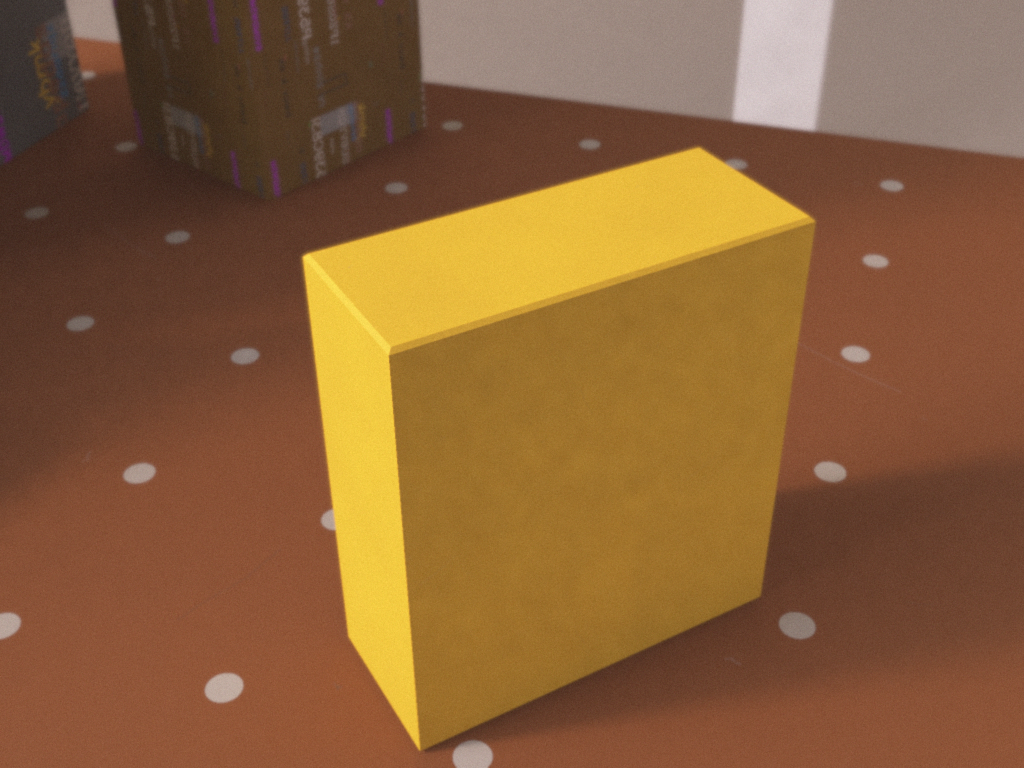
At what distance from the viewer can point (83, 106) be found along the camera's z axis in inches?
19.07

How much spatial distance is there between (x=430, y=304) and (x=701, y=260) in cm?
4.7

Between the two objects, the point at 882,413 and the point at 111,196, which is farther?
the point at 111,196

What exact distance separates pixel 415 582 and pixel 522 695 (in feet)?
0.151

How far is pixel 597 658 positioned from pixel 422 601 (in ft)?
0.168

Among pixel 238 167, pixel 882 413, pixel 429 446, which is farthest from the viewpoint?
pixel 238 167

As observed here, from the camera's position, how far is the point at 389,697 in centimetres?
25.0

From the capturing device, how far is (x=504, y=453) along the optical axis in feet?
0.692

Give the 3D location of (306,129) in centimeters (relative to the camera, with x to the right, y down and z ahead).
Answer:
(-6.9, -8.5, 42.6)

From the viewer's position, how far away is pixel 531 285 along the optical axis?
202 mm

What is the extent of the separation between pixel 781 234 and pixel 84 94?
0.349 m

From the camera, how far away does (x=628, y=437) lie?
0.738 ft

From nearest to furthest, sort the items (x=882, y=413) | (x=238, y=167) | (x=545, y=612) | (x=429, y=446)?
(x=429, y=446) → (x=545, y=612) → (x=882, y=413) → (x=238, y=167)

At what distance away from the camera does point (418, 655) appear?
0.227 meters

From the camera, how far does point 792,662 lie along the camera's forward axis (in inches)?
10.21

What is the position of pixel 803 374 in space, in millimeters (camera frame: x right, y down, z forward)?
(79, -3, 342)

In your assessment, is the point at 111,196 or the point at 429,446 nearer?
the point at 429,446

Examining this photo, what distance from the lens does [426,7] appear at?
278.6 cm

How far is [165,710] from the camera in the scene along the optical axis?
0.251 metres

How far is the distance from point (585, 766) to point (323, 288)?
0.103 meters

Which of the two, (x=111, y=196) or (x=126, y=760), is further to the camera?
(x=111, y=196)

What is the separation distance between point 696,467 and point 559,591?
3.5 cm

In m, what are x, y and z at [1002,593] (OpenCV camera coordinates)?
(0.106, 0.045, 0.275)
